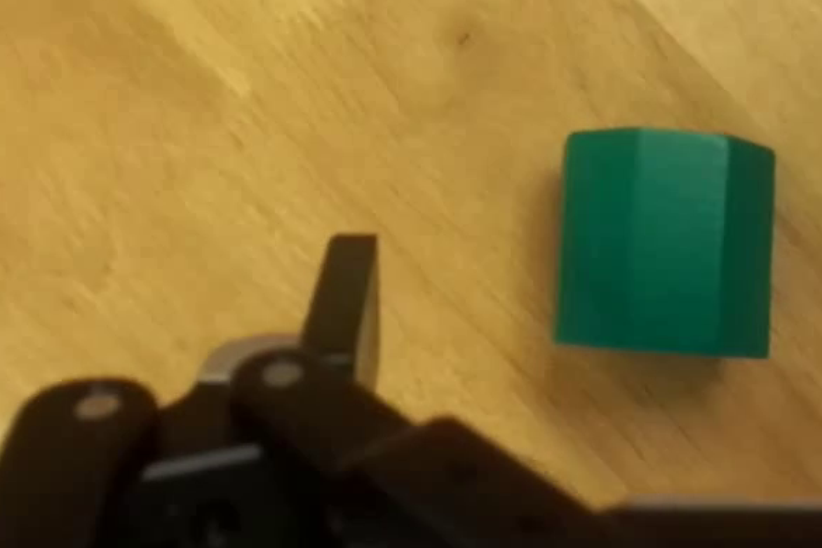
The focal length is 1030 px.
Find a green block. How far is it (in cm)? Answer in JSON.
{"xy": [669, 189], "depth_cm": 17.1}
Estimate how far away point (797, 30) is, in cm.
21.3
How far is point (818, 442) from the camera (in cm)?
20.0
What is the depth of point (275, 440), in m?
0.105
